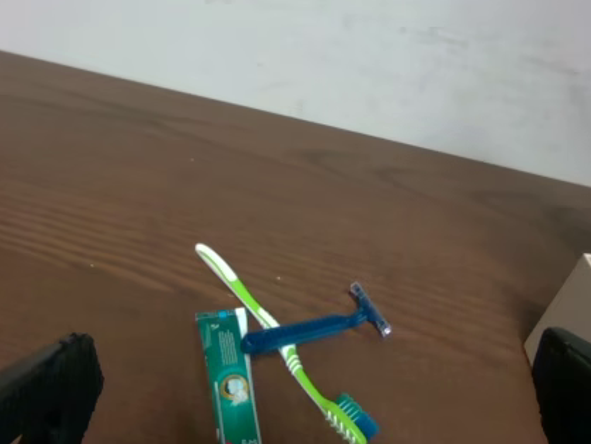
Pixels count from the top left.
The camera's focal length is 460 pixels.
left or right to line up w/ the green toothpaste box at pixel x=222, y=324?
Left.

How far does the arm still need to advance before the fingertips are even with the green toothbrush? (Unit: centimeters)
Roughly 10.7 centimetres.

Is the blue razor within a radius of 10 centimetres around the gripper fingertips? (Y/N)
N.

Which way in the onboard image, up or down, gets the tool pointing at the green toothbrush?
Down.

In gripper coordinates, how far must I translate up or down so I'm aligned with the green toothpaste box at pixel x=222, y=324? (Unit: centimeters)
Down by 13.3 centimetres.

